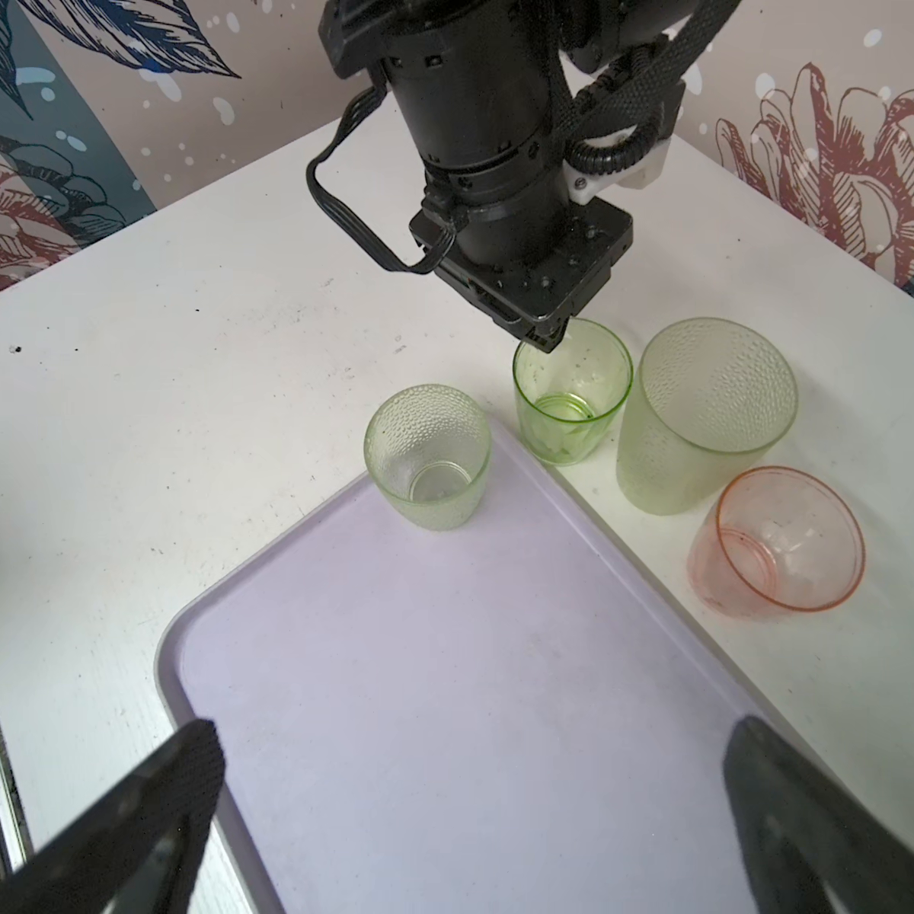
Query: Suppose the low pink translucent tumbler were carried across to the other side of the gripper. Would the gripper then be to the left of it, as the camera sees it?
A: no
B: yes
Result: A: no
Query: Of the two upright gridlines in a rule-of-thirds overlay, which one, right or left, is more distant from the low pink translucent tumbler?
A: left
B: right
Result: A: left
